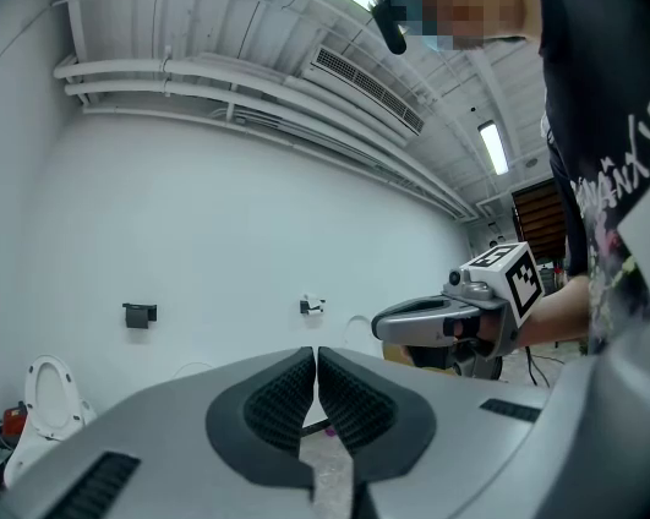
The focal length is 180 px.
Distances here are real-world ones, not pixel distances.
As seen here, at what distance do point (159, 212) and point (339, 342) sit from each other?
168.1cm

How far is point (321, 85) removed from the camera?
1140mm

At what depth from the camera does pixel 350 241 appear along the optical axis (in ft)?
5.899

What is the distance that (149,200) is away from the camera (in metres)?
0.901

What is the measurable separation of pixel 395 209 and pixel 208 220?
2.232 m

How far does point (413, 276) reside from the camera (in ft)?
7.553

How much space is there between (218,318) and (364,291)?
1.279m

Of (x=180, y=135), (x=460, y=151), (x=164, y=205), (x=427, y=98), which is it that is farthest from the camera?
(x=460, y=151)

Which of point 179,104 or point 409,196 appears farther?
point 409,196

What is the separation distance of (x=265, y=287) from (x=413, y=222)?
7.665 feet

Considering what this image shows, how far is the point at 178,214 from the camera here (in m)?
1.004

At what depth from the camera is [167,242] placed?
94.1cm

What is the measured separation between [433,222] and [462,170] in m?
1.022

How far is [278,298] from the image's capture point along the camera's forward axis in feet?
4.252

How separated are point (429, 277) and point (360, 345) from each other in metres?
1.790

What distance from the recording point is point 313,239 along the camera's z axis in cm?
156.8

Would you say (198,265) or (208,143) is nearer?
(198,265)

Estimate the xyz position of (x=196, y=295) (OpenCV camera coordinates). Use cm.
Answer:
(-79.9, 23.3, 99.4)

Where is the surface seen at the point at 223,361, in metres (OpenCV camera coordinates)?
(-0.636, 0.659, 0.995)

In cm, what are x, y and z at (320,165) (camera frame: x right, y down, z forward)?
(-4.3, -98.3, 180.4)

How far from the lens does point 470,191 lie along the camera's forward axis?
3.085 metres

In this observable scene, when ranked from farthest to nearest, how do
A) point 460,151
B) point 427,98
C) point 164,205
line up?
point 460,151, point 427,98, point 164,205

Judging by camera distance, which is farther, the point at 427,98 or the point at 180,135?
the point at 427,98
